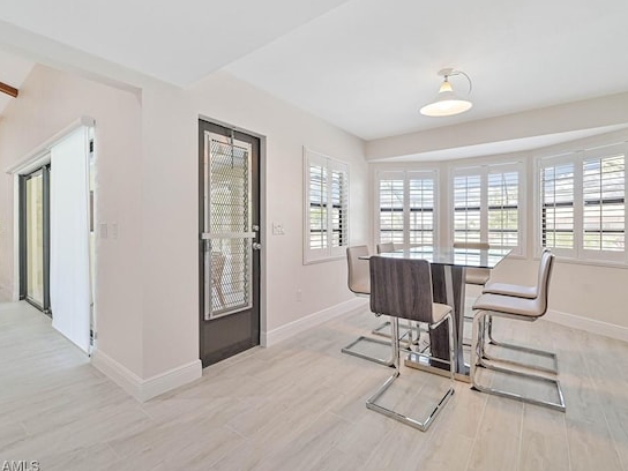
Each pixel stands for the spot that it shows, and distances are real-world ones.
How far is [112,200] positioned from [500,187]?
461 cm

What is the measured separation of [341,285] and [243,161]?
2.12 m

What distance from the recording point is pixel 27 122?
453 centimetres

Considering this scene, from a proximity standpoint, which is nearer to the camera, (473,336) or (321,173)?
(473,336)

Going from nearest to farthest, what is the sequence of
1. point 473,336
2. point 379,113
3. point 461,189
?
1. point 473,336
2. point 379,113
3. point 461,189

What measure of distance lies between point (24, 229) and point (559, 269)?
7.74 metres

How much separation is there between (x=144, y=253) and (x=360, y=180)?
3282 mm

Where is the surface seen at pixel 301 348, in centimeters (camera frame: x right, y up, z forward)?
(-11, -110, 310)

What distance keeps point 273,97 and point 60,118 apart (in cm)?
224

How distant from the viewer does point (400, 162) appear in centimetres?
492

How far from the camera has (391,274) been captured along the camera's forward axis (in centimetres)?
212

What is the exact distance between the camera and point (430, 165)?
4.87 metres

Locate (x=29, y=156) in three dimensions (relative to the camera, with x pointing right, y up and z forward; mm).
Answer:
(-3718, 1041, 4327)

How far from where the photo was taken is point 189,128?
2508 mm

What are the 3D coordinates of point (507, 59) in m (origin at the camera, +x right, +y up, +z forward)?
(1.55, 1.40, 2.43)

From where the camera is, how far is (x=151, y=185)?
2282 millimetres

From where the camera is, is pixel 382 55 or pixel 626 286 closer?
pixel 382 55

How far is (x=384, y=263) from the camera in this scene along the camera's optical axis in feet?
7.04

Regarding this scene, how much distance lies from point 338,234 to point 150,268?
8.13 ft

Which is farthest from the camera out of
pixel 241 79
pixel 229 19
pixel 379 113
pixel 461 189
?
pixel 461 189

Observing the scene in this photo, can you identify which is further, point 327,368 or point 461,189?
point 461,189

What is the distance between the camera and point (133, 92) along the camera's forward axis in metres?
2.30

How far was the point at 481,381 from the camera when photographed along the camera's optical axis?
2.36 metres
